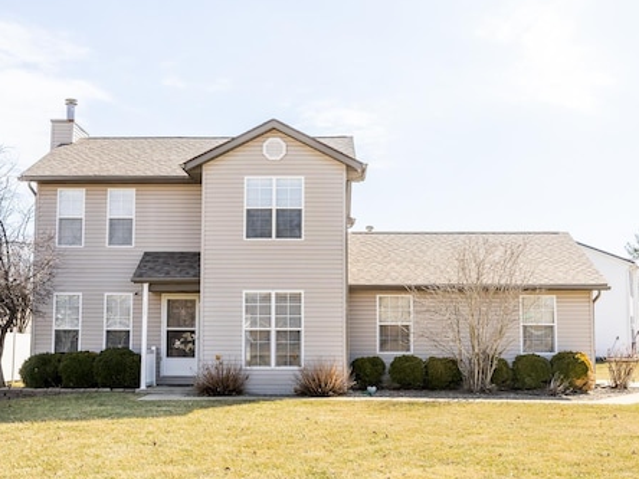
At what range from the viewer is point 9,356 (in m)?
24.6

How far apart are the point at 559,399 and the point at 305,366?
576 centimetres

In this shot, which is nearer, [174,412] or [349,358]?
[174,412]

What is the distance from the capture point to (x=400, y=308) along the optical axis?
19951 millimetres

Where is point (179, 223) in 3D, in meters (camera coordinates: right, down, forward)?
(-3.68, -0.41, 19.39)

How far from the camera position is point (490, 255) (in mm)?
20825

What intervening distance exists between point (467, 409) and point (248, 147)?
778cm

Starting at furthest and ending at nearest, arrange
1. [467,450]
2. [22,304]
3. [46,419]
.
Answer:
[22,304] > [46,419] > [467,450]

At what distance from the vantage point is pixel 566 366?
1823 cm

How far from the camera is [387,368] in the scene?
19.4 metres

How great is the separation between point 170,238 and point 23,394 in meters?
5.25

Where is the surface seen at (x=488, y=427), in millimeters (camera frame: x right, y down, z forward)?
(2733, 3050, 12065)

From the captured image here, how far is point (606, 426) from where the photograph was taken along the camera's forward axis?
40.5ft

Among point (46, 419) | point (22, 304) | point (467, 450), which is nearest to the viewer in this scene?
point (467, 450)

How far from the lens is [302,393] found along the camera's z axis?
16.7 meters

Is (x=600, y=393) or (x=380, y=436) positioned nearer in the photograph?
(x=380, y=436)

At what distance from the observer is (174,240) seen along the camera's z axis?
1935 centimetres

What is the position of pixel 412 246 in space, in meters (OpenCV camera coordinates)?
(2.77, 0.22, 22.30)

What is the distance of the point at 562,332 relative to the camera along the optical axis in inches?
782

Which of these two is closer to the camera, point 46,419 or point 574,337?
point 46,419

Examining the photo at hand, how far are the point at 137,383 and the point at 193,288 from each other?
2651mm

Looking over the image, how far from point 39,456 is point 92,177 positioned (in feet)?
35.3

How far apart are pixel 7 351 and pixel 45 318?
22.0 ft
